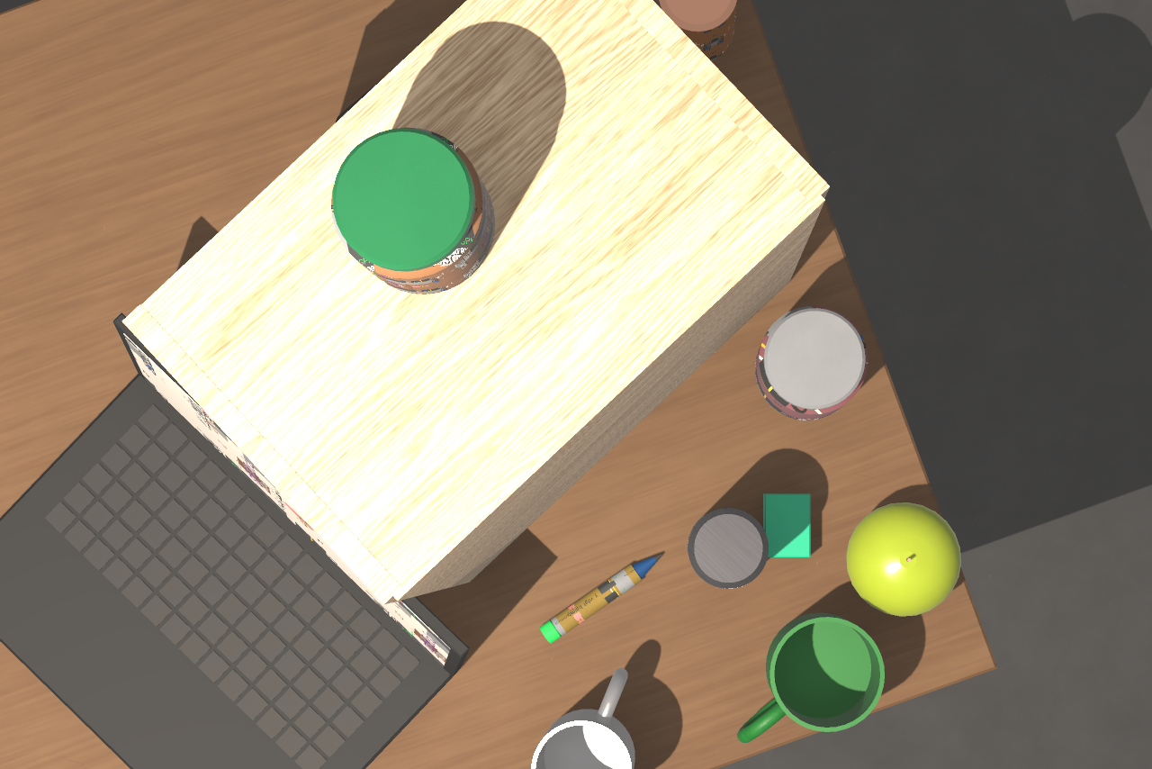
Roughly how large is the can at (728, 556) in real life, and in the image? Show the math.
True size ≈ 5.2 cm
Opposite edges: (728, 508), (728, 588)
Size in the image = 588 - 508 = 80 px
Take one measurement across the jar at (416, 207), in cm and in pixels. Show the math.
True size ≈ 7.4 cm
Opposite edges: (361, 264), (467, 157)
Size in the image = sqrt((467 - 361)^2 + (264 - 157)^2) = 151 px
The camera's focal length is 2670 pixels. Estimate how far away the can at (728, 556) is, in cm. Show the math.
Depth = focal length * true size / size in the image = 2670 * 5.2 / 80 = 173.6 cm
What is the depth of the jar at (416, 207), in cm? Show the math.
Depth = focal length * true size / size in the image = 2670 * 7.4 / 151 = 130.8 cm
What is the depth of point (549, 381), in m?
1.416
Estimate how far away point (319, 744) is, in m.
1.875
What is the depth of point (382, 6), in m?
1.914
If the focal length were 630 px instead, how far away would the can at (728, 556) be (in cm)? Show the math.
Depth = focal length * true size / size in the image = 630 * 5.2 / 80 = 41.0 cm
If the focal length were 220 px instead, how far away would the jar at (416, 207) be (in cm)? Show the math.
Depth = focal length * true size / size in the image = 220 * 7.4 / 151 = 10.8 cm
